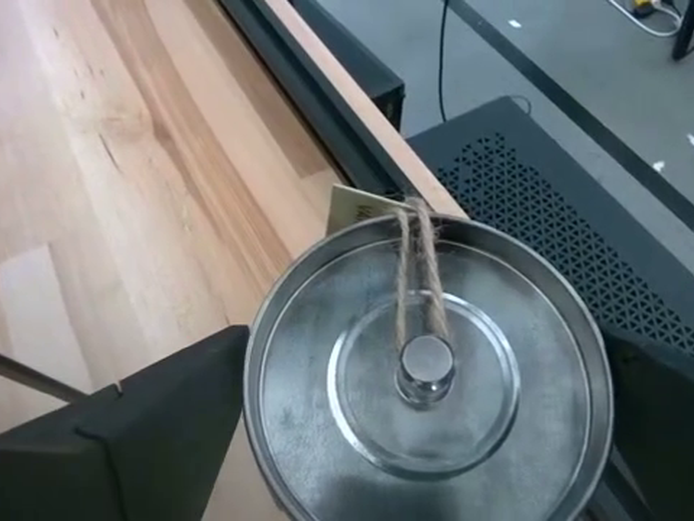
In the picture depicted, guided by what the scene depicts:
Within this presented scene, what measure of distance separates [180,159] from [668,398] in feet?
0.754

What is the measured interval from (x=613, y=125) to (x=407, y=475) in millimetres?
1577

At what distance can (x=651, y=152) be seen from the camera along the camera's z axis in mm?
1315

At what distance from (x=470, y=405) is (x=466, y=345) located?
13 millimetres

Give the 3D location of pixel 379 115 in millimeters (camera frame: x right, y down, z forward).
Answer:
(18, -78, 254)

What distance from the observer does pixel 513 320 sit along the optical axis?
0.100 m

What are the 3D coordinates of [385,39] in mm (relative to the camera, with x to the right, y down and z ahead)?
(134, -756, 1604)

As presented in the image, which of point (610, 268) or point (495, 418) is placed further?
point (610, 268)

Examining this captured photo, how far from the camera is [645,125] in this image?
1365 millimetres

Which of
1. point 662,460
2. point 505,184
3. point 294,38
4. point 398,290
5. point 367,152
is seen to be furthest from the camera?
point 505,184

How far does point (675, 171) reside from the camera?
1.279 meters

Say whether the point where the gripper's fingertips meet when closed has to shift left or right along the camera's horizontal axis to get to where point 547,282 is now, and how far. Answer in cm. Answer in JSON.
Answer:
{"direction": "right", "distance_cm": 2.7}

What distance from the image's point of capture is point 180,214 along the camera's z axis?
0.227m

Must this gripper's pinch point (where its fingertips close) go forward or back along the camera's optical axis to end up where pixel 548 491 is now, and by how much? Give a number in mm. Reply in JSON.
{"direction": "back", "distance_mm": 22}

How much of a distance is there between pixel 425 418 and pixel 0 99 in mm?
295

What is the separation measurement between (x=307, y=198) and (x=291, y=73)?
2.86 inches

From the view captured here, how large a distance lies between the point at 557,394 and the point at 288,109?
0.699 feet

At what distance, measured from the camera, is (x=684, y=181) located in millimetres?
1258

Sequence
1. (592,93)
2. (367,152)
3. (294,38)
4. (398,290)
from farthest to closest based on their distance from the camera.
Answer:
(592,93), (294,38), (367,152), (398,290)

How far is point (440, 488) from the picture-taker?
0.287ft

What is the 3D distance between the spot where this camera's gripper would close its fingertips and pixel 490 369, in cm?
1.8

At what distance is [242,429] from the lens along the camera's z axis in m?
0.178

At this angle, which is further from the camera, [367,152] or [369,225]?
[367,152]

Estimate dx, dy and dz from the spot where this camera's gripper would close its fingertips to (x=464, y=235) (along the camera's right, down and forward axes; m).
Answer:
(0.010, -0.025, 0.001)

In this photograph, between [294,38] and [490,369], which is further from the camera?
[294,38]

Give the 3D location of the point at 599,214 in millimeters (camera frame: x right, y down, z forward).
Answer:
(232, -42, 415)

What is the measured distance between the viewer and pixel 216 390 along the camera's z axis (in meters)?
0.088
